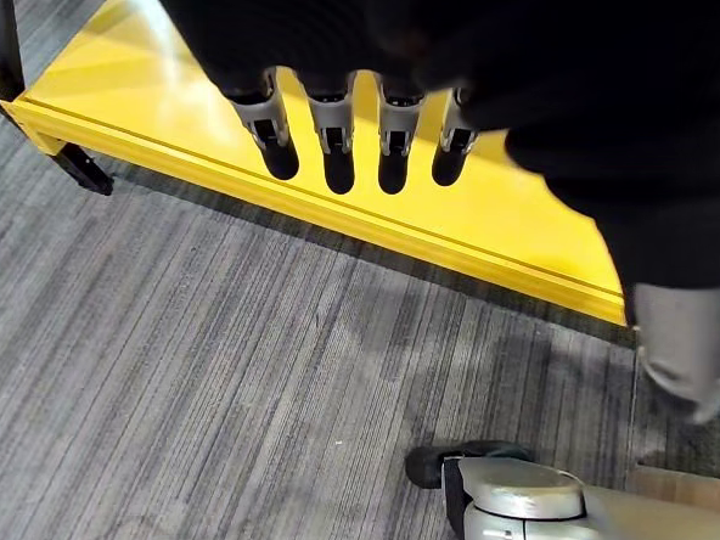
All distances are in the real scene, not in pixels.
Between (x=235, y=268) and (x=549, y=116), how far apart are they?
60.9cm

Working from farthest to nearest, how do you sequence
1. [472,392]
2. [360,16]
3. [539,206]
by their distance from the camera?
1. [472,392]
2. [539,206]
3. [360,16]

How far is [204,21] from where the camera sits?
0.070m

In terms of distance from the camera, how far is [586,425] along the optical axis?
53.7cm

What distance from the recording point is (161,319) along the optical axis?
595mm

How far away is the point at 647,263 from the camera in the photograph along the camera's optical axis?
0.215 feet

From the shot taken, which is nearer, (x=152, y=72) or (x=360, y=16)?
(x=360, y=16)

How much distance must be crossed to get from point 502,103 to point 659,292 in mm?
44

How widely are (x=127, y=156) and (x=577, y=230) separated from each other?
1.806 feet

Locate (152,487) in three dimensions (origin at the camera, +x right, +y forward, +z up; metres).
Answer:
(-0.284, 0.517, -0.298)

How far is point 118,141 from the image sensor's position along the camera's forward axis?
470mm

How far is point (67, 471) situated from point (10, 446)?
0.091 meters

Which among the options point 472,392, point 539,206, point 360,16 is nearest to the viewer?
point 360,16

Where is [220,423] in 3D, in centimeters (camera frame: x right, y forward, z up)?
(-20.1, 54.5, -22.2)

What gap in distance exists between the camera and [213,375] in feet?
1.862

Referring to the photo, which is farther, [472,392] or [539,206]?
[472,392]

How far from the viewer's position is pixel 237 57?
0.079 metres

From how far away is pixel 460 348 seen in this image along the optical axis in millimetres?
580

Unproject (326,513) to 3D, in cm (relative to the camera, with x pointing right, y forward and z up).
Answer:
(-4.6, 50.9, -33.4)

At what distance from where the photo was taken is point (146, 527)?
1.645 feet

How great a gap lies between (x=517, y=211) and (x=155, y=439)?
574 mm

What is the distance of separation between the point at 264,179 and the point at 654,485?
2.162 ft
